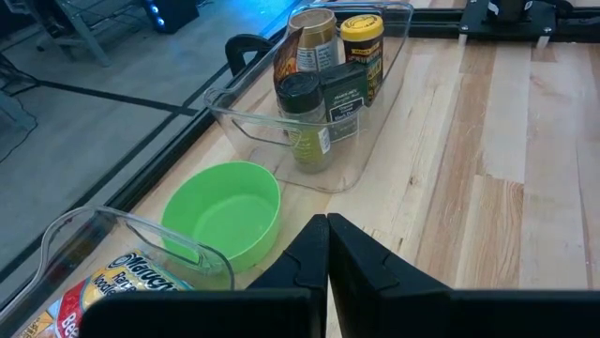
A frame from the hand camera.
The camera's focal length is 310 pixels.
Compared with the green bowl @ column 221, row 210, the jaws are further to the right in the image.
Vertical direction in the photo, the packet @ column 132, row 273 to the green bowl @ column 221, row 210: up.
Pushing the green bowl @ column 221, row 210 to the packet @ column 132, row 273 moves it, in depth from the camera, closer
